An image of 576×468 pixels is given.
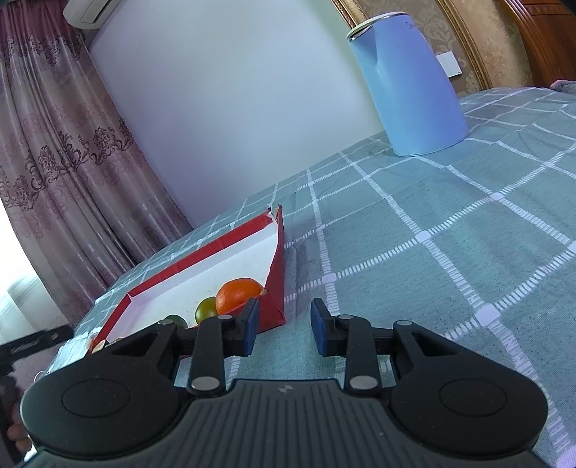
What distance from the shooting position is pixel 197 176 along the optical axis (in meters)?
1.321

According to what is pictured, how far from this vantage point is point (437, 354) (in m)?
0.069

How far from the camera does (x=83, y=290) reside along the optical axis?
35.97 inches

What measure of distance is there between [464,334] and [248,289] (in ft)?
0.539

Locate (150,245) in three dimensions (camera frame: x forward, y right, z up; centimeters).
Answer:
(124.6, -67.7, -2.5)

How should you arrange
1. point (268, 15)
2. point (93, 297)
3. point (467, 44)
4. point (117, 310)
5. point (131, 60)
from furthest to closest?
point (131, 60), point (93, 297), point (268, 15), point (467, 44), point (117, 310)

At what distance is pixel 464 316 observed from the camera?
126mm

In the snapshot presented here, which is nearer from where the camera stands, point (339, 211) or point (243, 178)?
point (339, 211)

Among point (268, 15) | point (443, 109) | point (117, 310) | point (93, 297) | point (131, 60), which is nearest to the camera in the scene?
point (443, 109)

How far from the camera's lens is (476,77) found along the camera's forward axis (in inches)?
24.87

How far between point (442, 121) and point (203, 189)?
4.024 feet

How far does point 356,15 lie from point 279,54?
1.206 feet

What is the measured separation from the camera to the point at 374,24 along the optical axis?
284mm

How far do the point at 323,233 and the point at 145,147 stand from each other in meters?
1.383

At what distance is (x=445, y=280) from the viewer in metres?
0.158

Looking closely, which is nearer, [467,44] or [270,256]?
[270,256]

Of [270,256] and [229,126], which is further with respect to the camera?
[229,126]

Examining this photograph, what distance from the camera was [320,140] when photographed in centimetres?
107.0

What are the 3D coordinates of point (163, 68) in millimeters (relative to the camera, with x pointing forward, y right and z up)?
(1038, -598, 854)

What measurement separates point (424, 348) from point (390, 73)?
0.395 metres

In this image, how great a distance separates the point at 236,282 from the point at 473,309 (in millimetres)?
181

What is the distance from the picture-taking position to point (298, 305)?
22.3 centimetres

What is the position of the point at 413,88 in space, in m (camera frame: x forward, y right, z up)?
(0.319, 0.191, 0.224)
